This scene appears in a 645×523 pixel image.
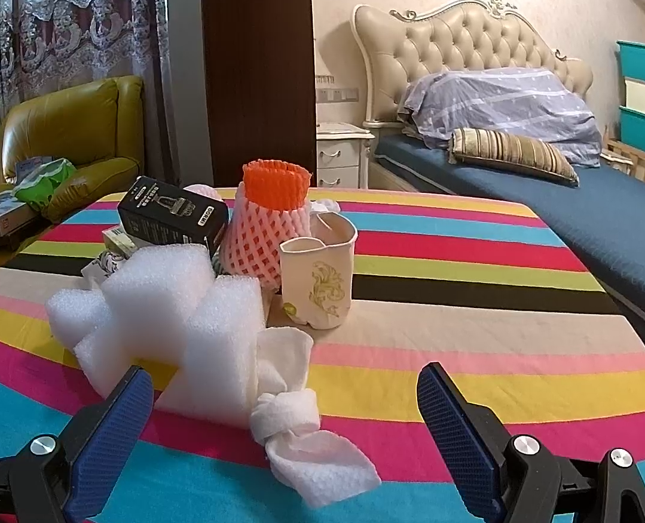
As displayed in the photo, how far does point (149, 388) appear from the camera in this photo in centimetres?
10.4

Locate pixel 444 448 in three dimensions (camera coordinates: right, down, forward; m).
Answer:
(0.037, 0.053, 0.093)

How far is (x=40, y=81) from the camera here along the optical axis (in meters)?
1.45

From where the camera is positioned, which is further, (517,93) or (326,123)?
(326,123)

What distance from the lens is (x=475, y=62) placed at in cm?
194.4

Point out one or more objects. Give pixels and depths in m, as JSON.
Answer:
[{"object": "knotted tissue", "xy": [300, 434], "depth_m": 0.173}, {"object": "paper cup", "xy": [318, 279], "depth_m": 0.261}, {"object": "striped tablecloth", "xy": [492, 356], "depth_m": 0.257}]

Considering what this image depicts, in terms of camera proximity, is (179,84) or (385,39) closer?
(179,84)

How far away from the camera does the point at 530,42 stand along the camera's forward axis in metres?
1.94

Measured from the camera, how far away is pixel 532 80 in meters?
1.67

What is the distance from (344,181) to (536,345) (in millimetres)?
1666

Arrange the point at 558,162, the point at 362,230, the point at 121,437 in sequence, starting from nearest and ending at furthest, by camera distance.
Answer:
the point at 121,437 < the point at 362,230 < the point at 558,162

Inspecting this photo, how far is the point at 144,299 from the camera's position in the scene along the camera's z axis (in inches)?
7.76

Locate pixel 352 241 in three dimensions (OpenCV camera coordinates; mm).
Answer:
(20, -13, 244)

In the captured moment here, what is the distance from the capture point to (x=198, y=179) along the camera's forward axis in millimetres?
1723

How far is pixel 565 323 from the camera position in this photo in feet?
0.95

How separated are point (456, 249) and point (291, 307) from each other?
232mm

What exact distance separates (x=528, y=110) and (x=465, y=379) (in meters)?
1.92

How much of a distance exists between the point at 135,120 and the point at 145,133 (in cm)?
15.0
